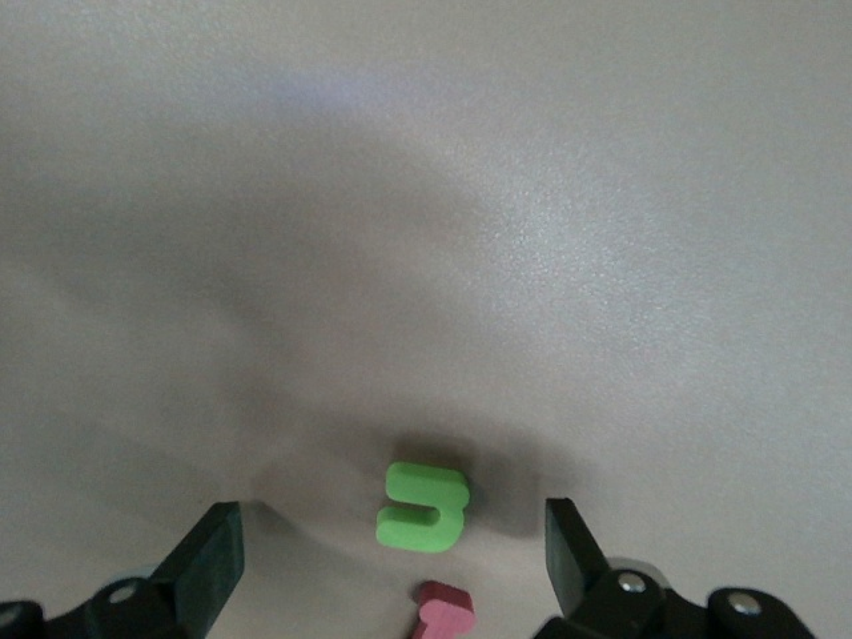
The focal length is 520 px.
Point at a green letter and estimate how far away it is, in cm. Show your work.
Pixel: (451, 511)
Opposite edges: (415, 550), (431, 467)
Size in the image = sqrt((431 - 415)^2 + (550 - 467)^2) = 85 px
Actual size ≈ 2.5 cm
Distance = focal length * actual size / size in the image = 520 * 2.5 / 85 = 15.3 cm
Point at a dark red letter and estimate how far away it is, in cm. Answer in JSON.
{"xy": [445, 615], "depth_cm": 15.2}
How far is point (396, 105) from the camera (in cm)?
13.3
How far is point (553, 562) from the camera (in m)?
0.14
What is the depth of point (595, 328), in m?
0.15
